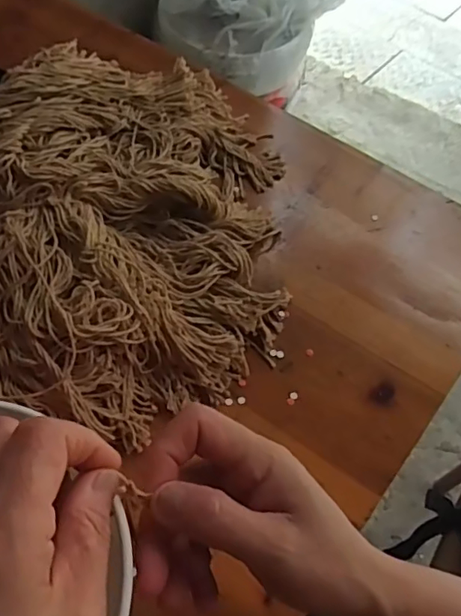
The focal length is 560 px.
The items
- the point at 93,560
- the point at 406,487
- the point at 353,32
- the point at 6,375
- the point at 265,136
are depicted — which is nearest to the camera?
the point at 93,560

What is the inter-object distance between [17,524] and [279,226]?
0.34 m

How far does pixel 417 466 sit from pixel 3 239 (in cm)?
92.3

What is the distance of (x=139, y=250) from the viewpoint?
40.9cm

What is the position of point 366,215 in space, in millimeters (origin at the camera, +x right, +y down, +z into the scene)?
(112, -75, 475)

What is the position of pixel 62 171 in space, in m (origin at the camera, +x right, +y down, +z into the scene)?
(-0.116, -0.093, 0.391)

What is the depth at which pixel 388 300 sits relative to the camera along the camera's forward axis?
438 mm

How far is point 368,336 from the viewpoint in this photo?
1.388 feet

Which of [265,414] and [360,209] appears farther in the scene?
[360,209]

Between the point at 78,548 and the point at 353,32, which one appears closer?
the point at 78,548

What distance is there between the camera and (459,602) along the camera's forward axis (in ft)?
0.84

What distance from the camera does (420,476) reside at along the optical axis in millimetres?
1052

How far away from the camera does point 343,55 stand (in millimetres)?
1687

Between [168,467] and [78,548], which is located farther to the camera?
[168,467]

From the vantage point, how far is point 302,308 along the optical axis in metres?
0.43

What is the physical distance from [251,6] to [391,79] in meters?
0.76

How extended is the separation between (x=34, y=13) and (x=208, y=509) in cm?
54.5

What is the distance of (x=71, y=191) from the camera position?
0.40m

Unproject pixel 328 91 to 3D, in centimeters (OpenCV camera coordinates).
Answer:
(25.2, -55.2, 150.3)

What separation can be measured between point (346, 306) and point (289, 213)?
0.09m

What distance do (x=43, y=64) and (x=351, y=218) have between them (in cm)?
27.3

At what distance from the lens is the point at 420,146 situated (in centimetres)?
142.7

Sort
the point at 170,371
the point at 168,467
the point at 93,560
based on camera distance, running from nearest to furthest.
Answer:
the point at 93,560 < the point at 168,467 < the point at 170,371
